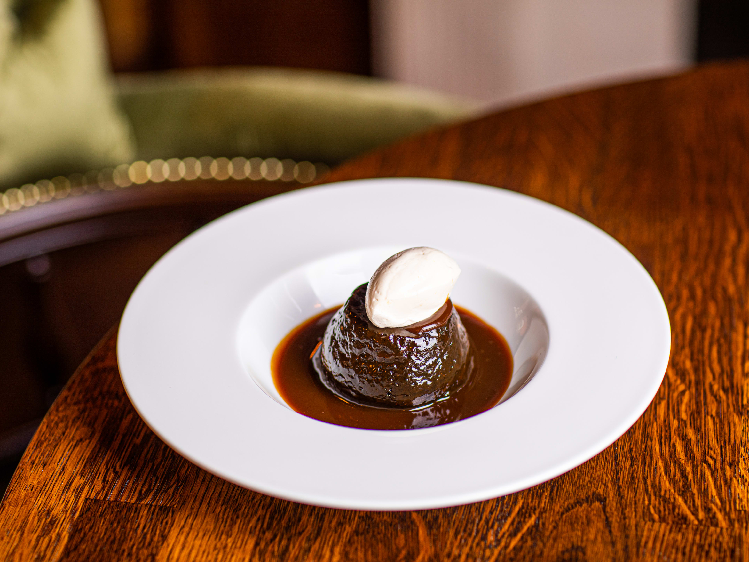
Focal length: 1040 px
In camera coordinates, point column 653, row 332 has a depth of 48.7 cm.
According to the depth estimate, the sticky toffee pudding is 49.4 cm from the camera.
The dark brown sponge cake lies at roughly 49.4 cm from the camera.
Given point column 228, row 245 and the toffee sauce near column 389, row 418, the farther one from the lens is point column 228, row 245.
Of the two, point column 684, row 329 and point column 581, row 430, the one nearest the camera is point column 581, row 430.
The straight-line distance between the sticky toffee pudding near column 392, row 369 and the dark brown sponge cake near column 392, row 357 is 0.6 cm.
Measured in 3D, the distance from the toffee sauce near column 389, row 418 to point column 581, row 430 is 9.5 cm.
